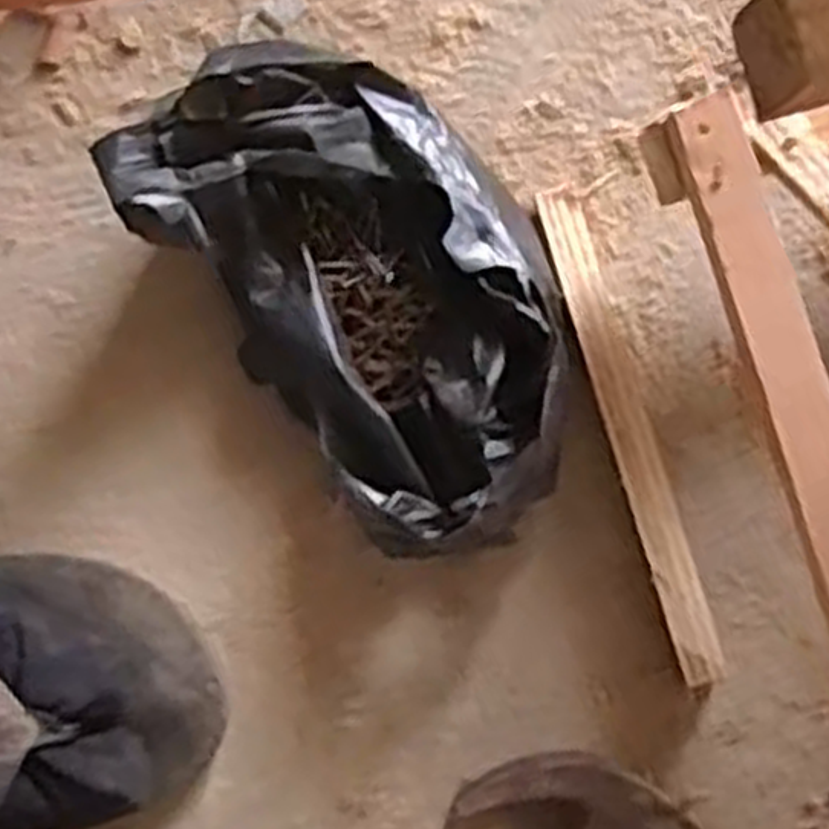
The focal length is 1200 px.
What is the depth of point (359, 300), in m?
0.483
